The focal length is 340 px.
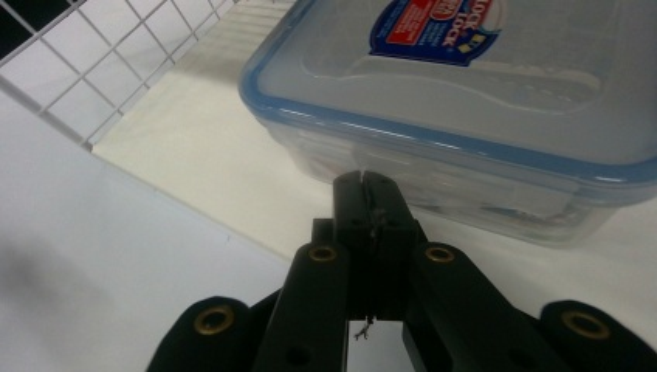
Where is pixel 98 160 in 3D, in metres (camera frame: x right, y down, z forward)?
(-0.148, -0.016, 0.216)

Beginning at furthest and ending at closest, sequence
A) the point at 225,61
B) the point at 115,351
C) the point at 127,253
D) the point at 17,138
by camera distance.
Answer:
the point at 17,138
the point at 225,61
the point at 127,253
the point at 115,351

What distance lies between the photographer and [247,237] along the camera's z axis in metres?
0.14

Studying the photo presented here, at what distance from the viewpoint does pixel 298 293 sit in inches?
2.42

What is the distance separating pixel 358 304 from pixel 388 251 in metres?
0.02

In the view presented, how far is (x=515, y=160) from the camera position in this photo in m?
0.08

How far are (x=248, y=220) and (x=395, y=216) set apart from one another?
0.08 metres

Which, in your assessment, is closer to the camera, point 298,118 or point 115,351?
point 298,118

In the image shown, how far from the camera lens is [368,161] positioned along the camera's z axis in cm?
9.7

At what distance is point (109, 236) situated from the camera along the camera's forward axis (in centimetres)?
17.9

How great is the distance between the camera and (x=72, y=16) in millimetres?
359

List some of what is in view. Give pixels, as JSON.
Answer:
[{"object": "blue-rimmed lid", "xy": [465, 109]}]

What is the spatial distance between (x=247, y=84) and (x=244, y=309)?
0.260 feet

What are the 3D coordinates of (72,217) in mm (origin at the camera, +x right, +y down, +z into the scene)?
(-148, 19, 193)

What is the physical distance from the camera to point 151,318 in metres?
0.15

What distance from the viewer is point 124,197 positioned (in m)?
0.19

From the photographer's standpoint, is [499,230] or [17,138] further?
[17,138]

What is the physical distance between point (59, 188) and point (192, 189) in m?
0.11
